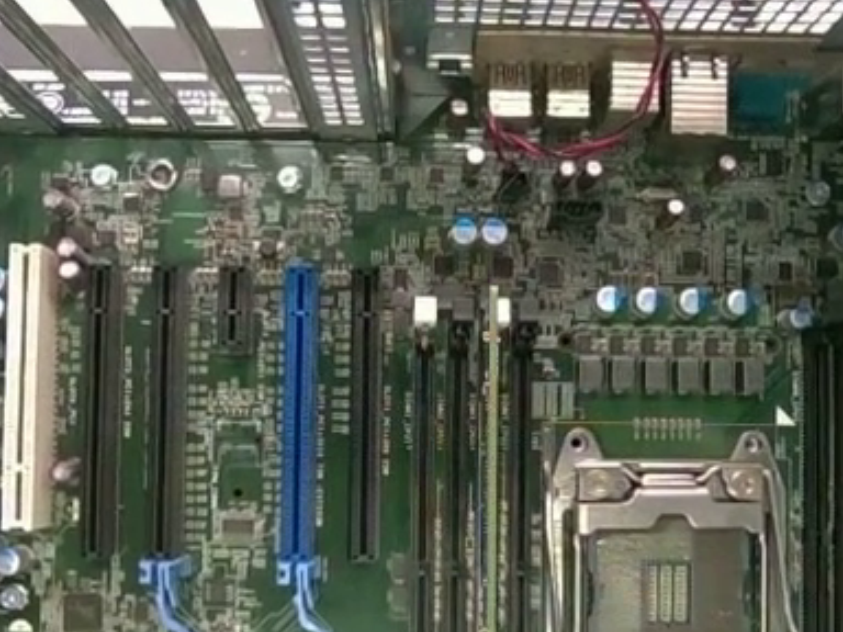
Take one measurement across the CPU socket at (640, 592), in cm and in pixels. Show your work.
True size ≈ 7.8 cm
Edges: (547, 592), (789, 592)
Size in the image = 789 - 547 = 242 px
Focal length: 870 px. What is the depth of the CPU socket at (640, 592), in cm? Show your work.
Depth = focal length * true size / size in the image = 870 * 7.8 / 242 = 28.0 cm
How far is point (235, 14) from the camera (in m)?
0.198
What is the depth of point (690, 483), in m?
0.273
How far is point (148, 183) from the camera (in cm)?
27.6
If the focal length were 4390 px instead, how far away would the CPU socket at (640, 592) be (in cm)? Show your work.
Depth = focal length * true size / size in the image = 4390 * 7.8 / 242 = 141.5 cm
